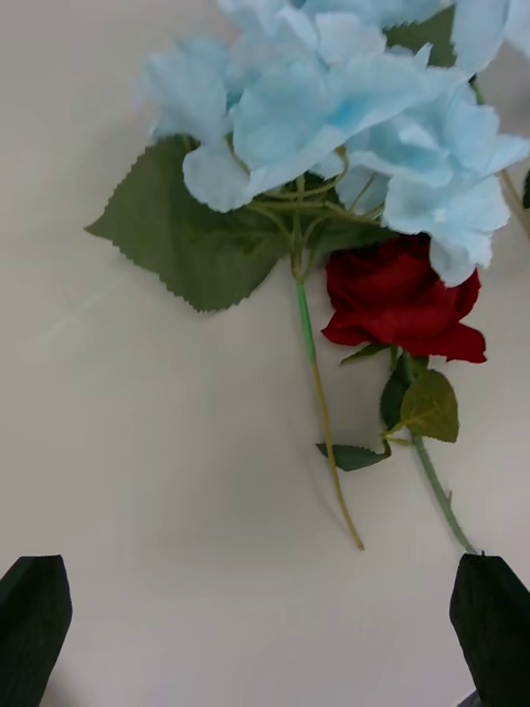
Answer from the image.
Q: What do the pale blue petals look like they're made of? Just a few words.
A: Fabric, as artificial petals
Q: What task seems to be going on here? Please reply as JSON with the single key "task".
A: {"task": "picking up or arranging flowers"}
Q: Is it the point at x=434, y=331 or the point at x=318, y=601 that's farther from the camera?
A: the point at x=318, y=601
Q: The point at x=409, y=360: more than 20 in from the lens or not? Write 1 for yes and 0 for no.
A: 0
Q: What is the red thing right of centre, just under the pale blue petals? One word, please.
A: Rose
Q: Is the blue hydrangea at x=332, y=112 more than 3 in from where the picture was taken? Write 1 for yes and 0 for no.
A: 1
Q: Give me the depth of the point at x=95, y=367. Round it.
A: 9 in
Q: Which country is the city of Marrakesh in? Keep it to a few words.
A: Morocco
